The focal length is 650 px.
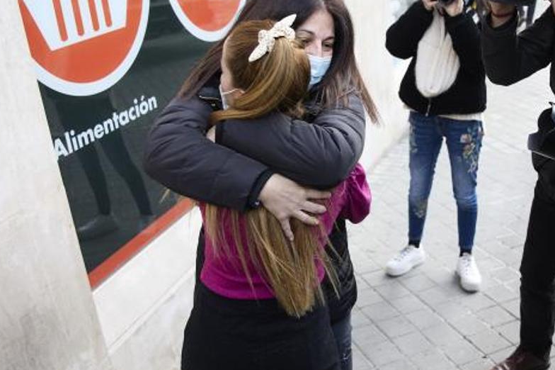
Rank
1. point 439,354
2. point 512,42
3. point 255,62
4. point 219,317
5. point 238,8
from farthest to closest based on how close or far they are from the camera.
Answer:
1. point 238,8
2. point 439,354
3. point 512,42
4. point 219,317
5. point 255,62

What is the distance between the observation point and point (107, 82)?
9.68 feet

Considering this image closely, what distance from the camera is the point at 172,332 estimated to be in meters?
3.24

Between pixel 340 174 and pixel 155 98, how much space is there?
1.93 metres

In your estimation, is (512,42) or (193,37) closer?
(512,42)

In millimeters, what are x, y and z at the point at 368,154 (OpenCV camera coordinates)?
(818, -270, 5742)

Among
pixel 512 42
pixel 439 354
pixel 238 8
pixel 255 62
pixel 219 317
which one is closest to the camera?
pixel 255 62

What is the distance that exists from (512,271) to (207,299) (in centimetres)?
265

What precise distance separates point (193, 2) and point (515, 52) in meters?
1.86

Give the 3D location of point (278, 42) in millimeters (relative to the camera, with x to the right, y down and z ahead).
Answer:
(3, -321, 1458)

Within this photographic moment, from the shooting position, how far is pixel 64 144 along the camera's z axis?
9.01ft

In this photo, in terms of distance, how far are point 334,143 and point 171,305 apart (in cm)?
194

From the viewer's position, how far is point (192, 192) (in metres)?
1.56

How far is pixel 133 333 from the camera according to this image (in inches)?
117

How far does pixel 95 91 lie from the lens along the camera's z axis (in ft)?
9.45

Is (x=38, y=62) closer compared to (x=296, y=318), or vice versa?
(x=296, y=318)

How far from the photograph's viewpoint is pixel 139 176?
10.5 feet

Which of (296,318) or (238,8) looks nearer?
(296,318)

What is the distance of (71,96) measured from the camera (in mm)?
2763

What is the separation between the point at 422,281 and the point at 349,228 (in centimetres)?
92

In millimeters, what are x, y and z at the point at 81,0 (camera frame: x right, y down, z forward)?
(-812, -768, 2759)

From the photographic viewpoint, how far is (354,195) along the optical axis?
1.81 meters

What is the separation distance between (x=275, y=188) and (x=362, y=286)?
8.35 feet
